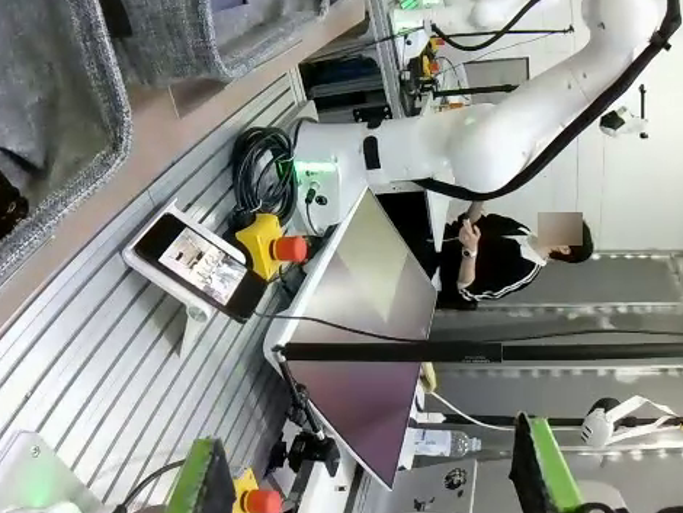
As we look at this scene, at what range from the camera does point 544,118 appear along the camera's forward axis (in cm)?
77.1

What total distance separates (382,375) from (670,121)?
11.041 ft

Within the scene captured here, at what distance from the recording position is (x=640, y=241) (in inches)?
153.04

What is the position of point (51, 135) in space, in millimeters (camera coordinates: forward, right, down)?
(265, -165, -72)

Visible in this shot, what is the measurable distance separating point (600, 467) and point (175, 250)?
3089 mm

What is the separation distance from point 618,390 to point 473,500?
2798mm

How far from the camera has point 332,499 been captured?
807 millimetres

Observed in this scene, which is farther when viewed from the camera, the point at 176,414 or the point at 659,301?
the point at 659,301

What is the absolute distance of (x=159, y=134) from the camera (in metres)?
0.40

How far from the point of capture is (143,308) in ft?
1.88

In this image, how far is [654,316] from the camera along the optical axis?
3.59 metres

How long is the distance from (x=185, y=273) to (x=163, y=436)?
0.20m

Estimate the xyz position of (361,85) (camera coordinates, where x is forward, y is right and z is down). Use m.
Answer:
(2.479, 0.093, -0.838)

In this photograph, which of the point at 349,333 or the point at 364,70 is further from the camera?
the point at 364,70

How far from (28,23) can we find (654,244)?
15.004 feet

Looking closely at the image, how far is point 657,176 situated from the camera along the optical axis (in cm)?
348.8

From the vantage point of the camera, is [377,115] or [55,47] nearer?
[55,47]

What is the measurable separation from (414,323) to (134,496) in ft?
2.75

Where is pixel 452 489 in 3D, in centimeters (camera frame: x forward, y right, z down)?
(99.8, 23.1, 47.8)

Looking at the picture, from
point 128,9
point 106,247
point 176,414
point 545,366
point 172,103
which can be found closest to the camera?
point 128,9

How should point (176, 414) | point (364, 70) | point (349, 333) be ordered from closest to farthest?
point (176, 414) → point (349, 333) → point (364, 70)

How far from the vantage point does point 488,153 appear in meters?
0.80

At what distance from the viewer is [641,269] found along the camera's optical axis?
13.073 feet
